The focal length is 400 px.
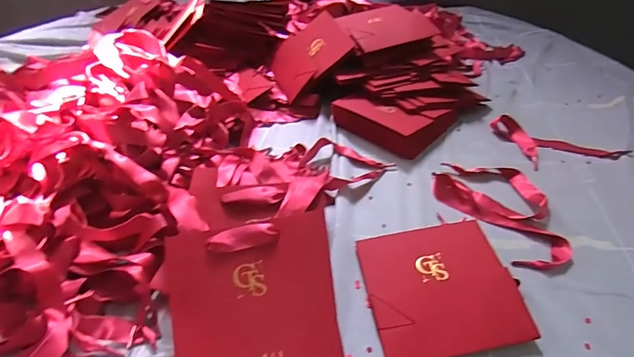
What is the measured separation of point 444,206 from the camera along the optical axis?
48.4 centimetres

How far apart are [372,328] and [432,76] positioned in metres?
0.428

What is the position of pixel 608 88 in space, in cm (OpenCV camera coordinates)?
(53.4, -16.4, 70.8)

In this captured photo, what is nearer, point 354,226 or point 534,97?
point 354,226

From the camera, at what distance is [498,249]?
42.9 cm

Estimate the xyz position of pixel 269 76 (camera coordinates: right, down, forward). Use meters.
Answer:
(-0.081, -0.178, 0.714)

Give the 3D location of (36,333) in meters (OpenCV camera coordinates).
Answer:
(-0.239, 0.133, 0.349)

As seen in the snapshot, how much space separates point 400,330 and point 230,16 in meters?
0.646

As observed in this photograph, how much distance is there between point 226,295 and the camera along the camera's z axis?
1.145ft

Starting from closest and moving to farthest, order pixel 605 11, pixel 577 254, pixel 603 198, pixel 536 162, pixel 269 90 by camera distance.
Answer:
pixel 577 254, pixel 603 198, pixel 536 162, pixel 269 90, pixel 605 11

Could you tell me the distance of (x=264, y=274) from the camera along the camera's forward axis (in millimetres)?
357

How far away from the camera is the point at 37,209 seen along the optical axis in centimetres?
38.6

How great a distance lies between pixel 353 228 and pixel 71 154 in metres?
0.308

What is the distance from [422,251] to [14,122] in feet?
1.465

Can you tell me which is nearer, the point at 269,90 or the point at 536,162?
the point at 536,162

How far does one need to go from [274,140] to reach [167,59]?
18.2 cm

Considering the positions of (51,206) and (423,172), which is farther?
(423,172)

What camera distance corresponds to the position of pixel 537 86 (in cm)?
71.3

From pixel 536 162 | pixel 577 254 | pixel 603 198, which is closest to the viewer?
pixel 577 254

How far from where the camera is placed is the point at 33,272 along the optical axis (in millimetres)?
366

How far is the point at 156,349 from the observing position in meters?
0.348

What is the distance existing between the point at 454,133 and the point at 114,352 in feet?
1.697

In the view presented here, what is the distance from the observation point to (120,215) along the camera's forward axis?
0.437 metres
